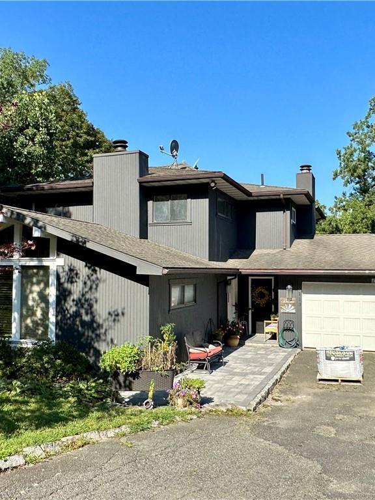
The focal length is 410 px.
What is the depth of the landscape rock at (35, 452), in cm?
546.1
